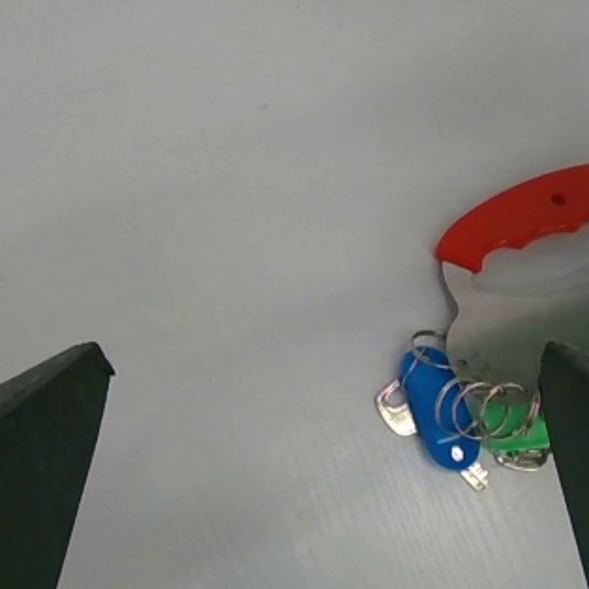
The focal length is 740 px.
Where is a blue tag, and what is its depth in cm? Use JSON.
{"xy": [426, 379], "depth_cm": 27.7}
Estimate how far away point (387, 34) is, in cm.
34.0
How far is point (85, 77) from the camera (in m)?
0.317
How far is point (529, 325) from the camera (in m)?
0.291
